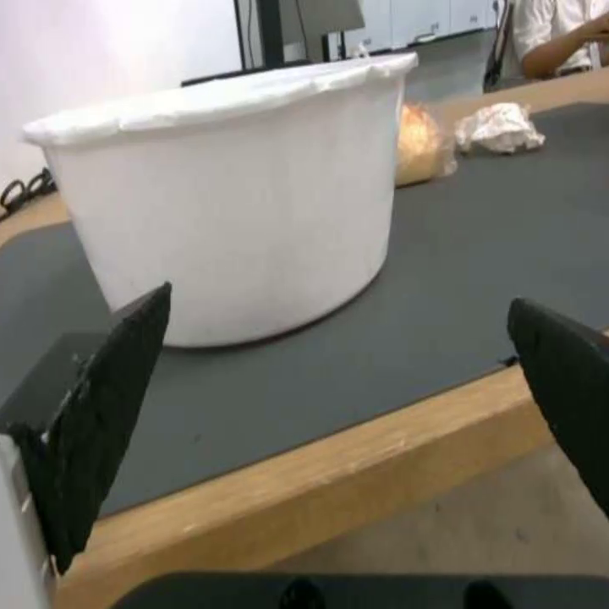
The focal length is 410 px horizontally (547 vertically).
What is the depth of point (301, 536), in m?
0.15
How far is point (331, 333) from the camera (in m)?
0.22
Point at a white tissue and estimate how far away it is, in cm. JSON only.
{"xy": [502, 128], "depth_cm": 44.6}
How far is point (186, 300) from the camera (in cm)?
20.4
